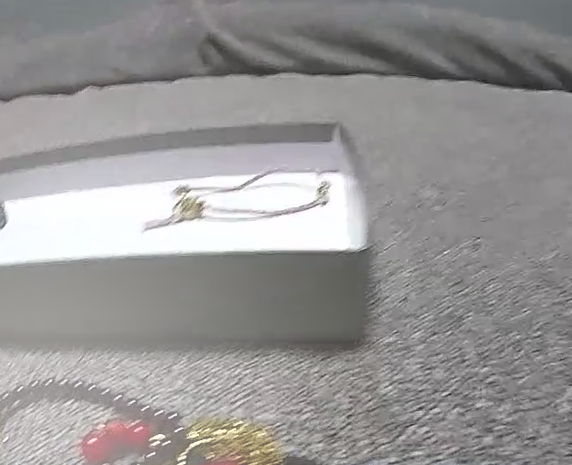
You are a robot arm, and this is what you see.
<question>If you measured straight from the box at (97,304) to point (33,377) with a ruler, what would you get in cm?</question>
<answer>3.7 cm</answer>
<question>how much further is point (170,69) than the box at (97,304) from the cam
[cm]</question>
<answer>About 61.4 cm further away.</answer>
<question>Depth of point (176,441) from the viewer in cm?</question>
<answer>14.5 cm from the camera.</answer>
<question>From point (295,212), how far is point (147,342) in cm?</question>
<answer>13.0 cm or so.</answer>
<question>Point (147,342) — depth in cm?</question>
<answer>Looks like 19.0 cm.</answer>
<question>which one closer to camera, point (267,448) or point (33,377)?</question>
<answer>Point (267,448) is closer.</answer>
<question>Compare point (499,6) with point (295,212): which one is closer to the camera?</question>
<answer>Point (295,212).</answer>
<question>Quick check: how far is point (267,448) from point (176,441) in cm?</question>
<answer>Just about 2.7 cm.</answer>
